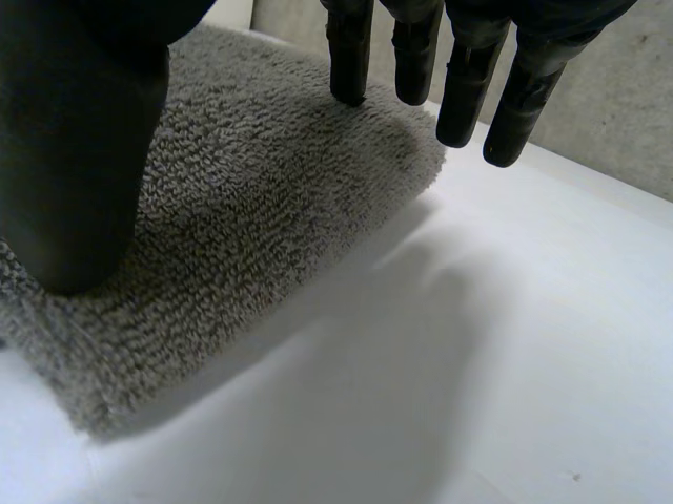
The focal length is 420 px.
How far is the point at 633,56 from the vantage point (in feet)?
1.593

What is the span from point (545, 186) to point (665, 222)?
0.129 meters

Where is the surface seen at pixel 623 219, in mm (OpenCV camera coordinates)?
(287, -28, 406)

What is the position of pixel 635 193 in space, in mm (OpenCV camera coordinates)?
(364, -66, 494)

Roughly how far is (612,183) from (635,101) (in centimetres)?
10.0

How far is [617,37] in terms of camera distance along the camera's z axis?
0.490 m

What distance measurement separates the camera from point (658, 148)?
491 millimetres

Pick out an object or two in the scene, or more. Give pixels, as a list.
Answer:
- towel [243, 201]

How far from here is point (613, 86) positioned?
504mm

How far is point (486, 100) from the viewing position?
600mm

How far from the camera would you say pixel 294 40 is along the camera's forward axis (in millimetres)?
806

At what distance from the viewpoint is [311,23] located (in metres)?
0.770

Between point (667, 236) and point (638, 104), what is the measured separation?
19.7 centimetres

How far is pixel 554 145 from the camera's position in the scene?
0.562m

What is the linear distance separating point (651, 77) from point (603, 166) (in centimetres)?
11.0
